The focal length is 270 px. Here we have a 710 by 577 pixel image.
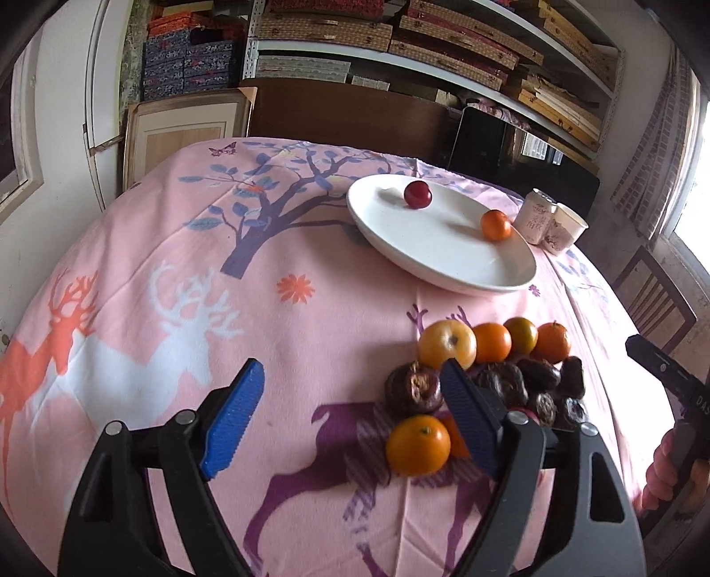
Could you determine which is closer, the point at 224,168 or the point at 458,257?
the point at 458,257

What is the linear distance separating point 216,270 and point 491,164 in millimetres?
1215

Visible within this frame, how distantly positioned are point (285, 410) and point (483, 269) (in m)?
0.268

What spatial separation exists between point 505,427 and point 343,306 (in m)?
0.170

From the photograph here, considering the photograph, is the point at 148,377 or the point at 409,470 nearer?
the point at 409,470

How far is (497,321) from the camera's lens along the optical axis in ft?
0.817

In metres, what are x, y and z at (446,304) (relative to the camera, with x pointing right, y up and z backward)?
(0.091, -0.012, -0.250)

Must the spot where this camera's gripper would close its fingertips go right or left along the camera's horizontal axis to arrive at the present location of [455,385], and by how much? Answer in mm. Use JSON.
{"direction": "right", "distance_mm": 41}

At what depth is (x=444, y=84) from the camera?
0.940 metres

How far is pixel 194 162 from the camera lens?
0.386 meters

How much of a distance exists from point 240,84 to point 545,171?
146.5 cm

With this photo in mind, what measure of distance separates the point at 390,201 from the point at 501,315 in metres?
0.214

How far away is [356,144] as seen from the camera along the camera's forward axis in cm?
103.2

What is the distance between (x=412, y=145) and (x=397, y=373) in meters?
1.129

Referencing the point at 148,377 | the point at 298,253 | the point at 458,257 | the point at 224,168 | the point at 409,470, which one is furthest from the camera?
the point at 224,168

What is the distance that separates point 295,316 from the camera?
209 mm

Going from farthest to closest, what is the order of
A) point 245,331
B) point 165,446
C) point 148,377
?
point 245,331
point 148,377
point 165,446

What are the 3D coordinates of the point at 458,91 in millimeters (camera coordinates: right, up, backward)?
(517, 966, -975)

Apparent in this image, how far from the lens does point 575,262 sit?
0.394m

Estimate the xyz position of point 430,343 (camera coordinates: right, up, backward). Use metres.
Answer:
(0.055, -0.036, -0.183)

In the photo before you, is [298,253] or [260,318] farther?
[298,253]

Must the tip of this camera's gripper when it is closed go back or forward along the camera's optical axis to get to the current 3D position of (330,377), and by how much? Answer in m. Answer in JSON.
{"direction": "forward", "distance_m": 0.047}

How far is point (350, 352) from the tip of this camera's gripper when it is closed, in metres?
0.066

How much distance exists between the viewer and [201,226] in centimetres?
26.4

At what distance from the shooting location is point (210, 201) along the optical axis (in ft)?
0.989

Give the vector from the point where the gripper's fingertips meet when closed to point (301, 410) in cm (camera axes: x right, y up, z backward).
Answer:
(-3.1, -3.9, -2.8)

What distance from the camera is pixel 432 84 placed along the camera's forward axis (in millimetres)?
945
